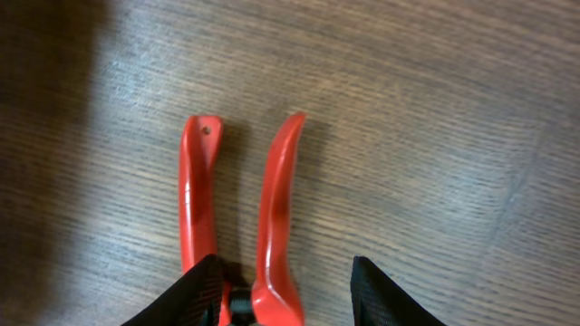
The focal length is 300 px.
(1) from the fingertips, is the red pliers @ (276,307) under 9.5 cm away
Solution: yes
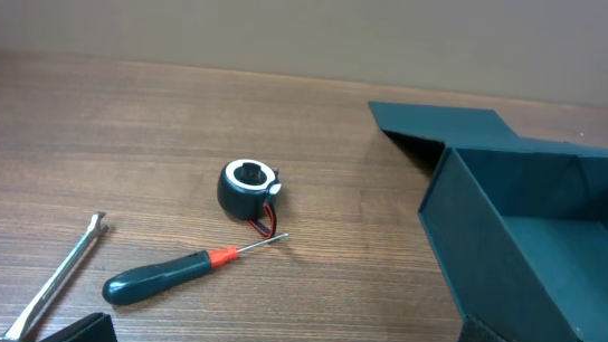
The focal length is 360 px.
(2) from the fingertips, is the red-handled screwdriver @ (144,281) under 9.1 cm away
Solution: no
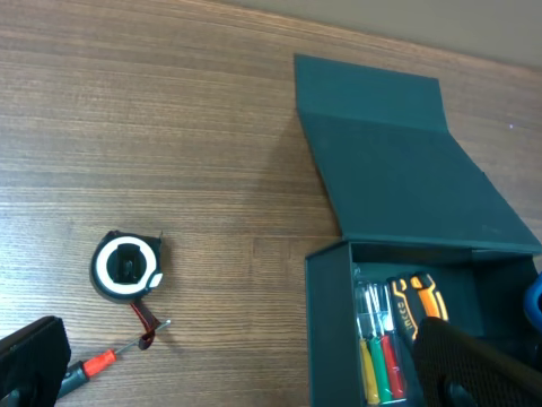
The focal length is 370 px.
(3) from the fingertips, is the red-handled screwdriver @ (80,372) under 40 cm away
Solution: yes
